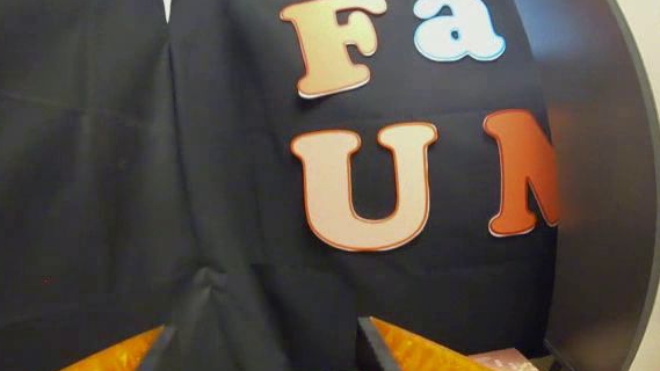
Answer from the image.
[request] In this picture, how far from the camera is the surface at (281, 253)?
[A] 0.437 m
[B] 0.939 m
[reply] [B]
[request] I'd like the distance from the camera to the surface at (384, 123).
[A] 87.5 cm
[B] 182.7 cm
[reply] [A]
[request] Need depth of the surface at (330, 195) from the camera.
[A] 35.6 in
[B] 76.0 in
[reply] [A]
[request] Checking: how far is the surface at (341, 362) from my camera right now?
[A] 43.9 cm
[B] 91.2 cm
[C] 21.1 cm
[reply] [B]
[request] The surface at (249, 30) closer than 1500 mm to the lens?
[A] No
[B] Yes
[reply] [B]
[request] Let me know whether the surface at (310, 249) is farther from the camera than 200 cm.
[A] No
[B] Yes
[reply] [A]
